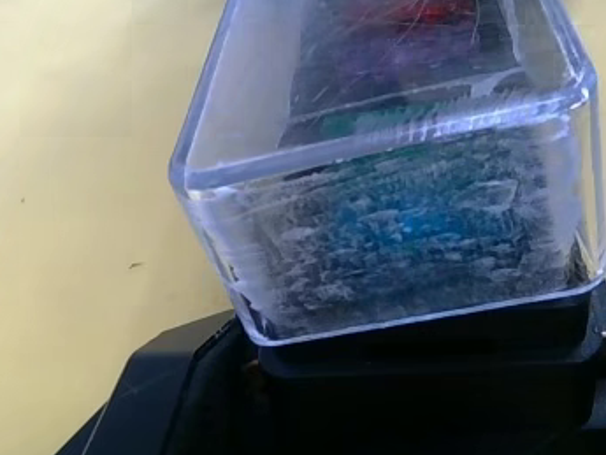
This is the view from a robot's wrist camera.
Input: From this vantage point, how far off is point (515,146)?
Output: 61 millimetres.
Input: Tell me the distance from the camera to point (396,248).
Output: 68 millimetres.
Input: Guess how far point (303,336) is from the lens.
Output: 74 millimetres.
Input: what is distance of point (192,450) to the camera
Output: 67 millimetres.
Input: Distance of point (592,433) from the lens?
Output: 76 millimetres.
Input: Tell me the distance from the viewpoint to point (404,171).
Output: 64 millimetres.
Input: distance from point (592,433) to point (287,194)?
Output: 45 millimetres.
Input: What's the camera's distance to point (287,194)?
Output: 65 millimetres.
